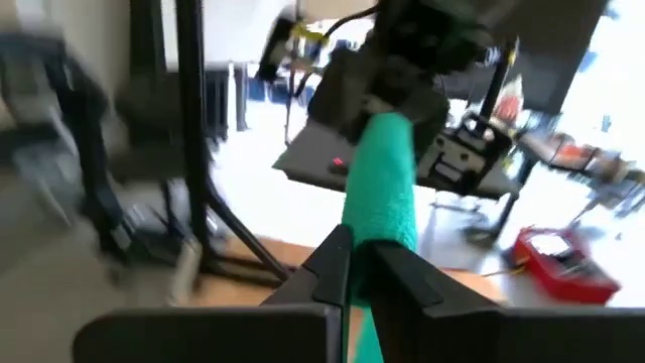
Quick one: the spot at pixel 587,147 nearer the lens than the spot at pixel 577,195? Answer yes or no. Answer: Yes
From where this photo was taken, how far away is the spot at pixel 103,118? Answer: 68 cm
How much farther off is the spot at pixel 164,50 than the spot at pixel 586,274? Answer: 33 cm
